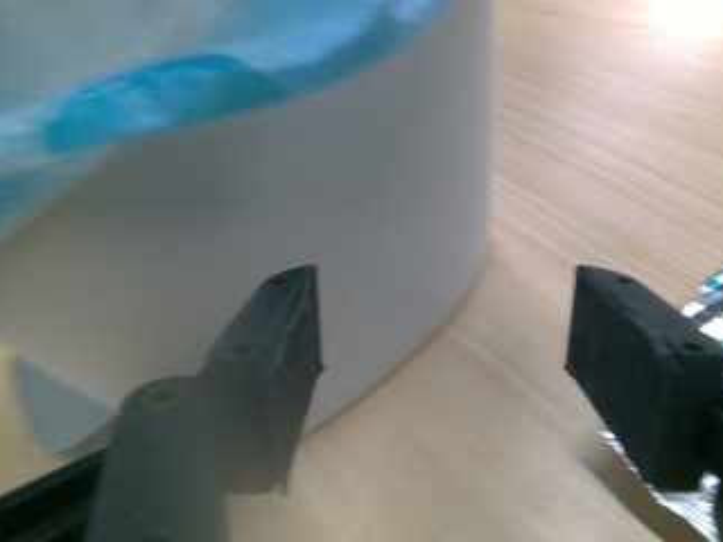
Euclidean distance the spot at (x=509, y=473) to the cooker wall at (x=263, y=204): 128 millimeters
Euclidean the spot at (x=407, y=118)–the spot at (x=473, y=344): 106 millimeters
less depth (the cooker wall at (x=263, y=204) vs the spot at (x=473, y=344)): The cooker wall at (x=263, y=204)
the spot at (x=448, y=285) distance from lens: 209 millimeters
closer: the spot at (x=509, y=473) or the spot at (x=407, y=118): The spot at (x=407, y=118)
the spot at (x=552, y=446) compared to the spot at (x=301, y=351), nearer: The spot at (x=301, y=351)
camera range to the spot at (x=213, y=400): 68 millimeters
